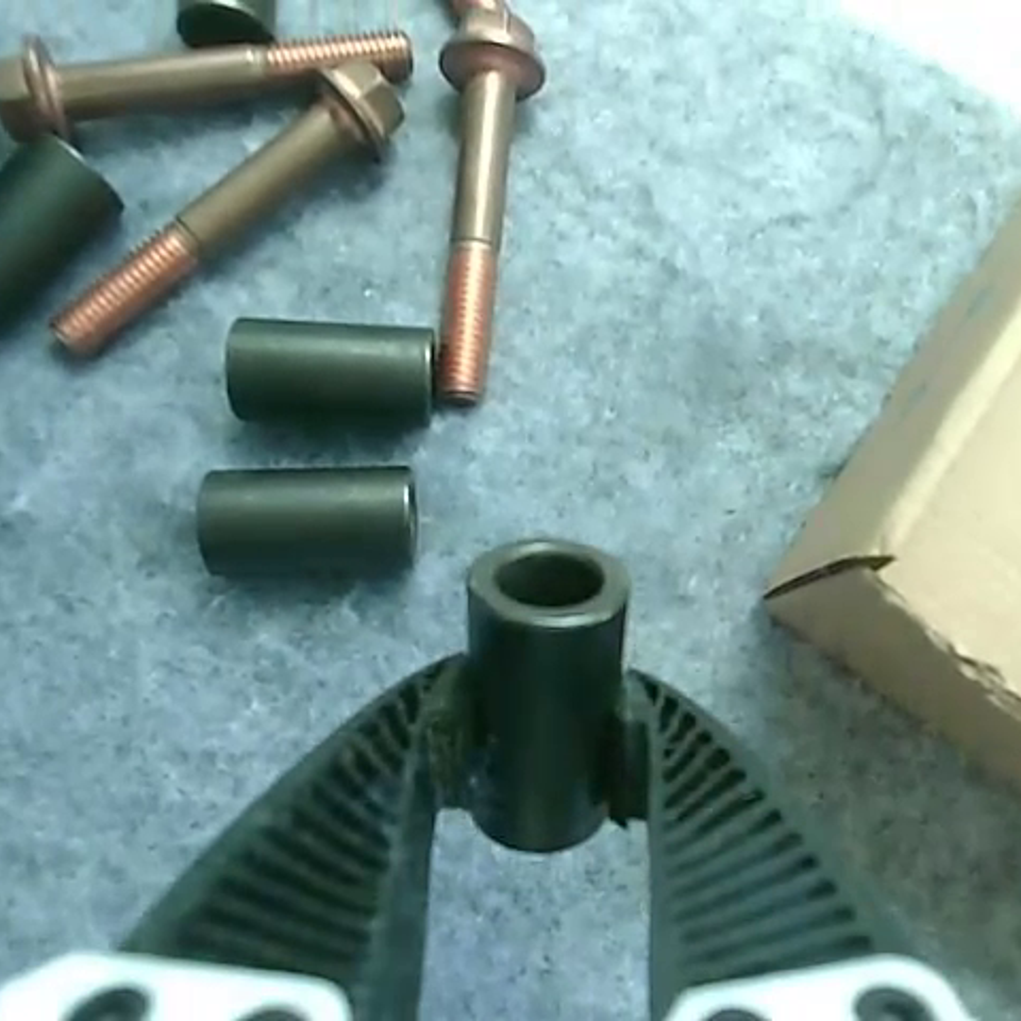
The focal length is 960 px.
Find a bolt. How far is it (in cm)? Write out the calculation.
Location: (358, 111)
Endpoints: (86, 356), (386, 82)
Apparent size = √((386 − 86)² + (356 − 82)²) = 406 px
Actual size ≈ 7.4 cm
Distance = focal length × actual size ÷ apparent size = 960 × 7.4 ÷ 406 = 17.5 cm
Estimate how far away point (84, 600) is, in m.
0.165
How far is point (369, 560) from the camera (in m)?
0.162
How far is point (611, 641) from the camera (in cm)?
11.2
